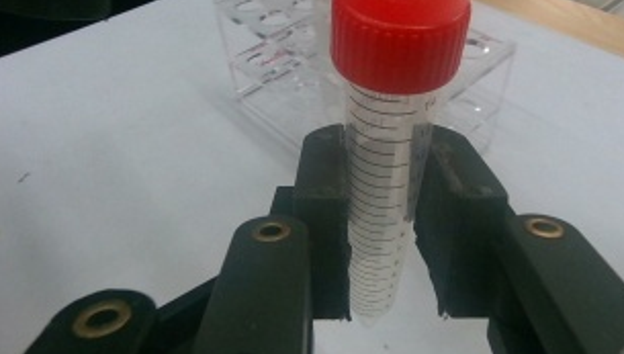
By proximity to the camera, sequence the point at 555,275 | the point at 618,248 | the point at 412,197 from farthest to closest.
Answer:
the point at 618,248, the point at 412,197, the point at 555,275

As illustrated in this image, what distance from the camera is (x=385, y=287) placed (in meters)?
0.116

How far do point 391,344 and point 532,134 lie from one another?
0.536 ft

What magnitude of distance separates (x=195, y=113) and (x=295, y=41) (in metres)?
0.108

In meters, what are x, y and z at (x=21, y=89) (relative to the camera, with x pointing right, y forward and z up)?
(-0.213, 0.343, 0.065)

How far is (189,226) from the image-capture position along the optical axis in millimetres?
246

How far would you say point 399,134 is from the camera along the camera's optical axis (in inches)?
2.99

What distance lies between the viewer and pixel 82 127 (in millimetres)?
308

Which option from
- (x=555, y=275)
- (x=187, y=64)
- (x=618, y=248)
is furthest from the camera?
(x=187, y=64)

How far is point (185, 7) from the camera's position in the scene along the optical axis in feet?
1.361

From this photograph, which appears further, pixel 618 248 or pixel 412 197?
pixel 618 248

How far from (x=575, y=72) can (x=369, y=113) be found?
0.990 ft

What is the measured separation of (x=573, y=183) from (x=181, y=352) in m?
0.242

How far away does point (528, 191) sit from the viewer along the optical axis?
0.239 meters

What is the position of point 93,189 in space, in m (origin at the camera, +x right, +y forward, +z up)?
(-0.126, 0.269, -0.007)

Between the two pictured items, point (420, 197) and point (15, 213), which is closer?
point (420, 197)

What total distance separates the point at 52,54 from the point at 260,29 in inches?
8.85

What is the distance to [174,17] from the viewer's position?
402mm

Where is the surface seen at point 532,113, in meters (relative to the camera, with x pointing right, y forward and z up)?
(0.146, 0.281, 0.042)

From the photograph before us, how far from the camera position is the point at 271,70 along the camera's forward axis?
0.896 feet

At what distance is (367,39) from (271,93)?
259 mm

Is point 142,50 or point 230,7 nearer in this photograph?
point 230,7

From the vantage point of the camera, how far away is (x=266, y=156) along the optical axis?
27.7 cm
